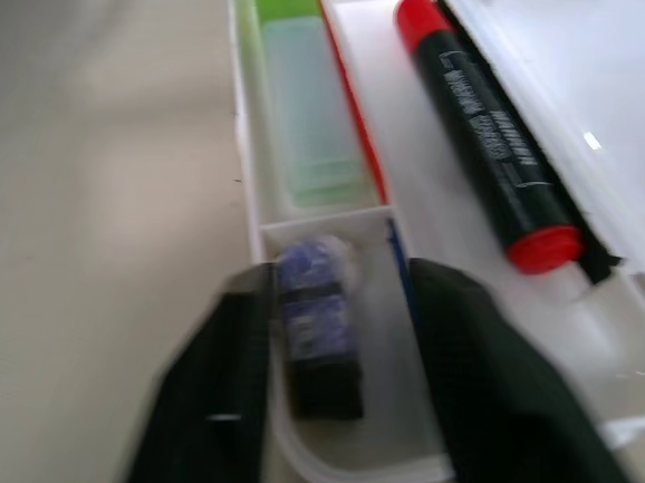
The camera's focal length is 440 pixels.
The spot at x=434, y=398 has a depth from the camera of 3.2 inches.
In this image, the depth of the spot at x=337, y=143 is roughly 5.4 inches.
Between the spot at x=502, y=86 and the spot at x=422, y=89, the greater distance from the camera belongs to the spot at x=422, y=89.
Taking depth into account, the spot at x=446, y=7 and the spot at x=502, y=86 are 2.1 inches apart.
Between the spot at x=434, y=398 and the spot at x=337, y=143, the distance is 3.3 inches.
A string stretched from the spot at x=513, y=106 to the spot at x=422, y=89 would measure 1.7 inches.
